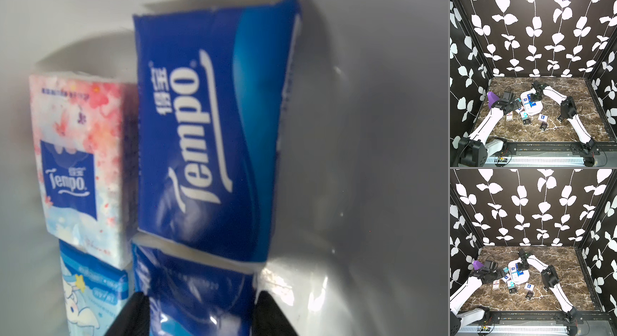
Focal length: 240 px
Side offset from my fingertips to the pink pack at 81,166? Give it in m. -> 0.047 m to the left
Find the gripper displacement, left-right and up-down in the camera view, that aligns it with the blue pack at 199,332. Give it in m. -> 0.000 m to the right, then 0.007 m down
Please report the distance between the lens and the blue pack at 199,332. Give it in m. -> Roughly 0.091 m
How far in front of the end effector tip, along its axis, is the pink pack at 81,166? Give it in m. -> Roughly 0.022 m
